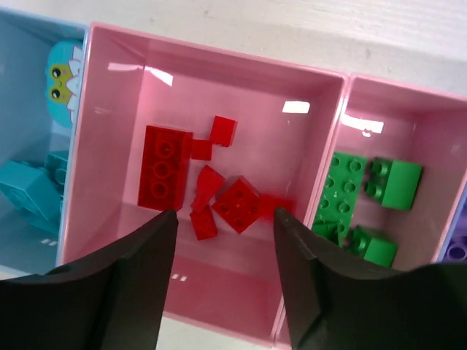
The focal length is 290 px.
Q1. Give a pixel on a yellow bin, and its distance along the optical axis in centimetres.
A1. can't see any yellow bin

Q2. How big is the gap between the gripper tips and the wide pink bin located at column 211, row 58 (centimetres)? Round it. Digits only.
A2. 9

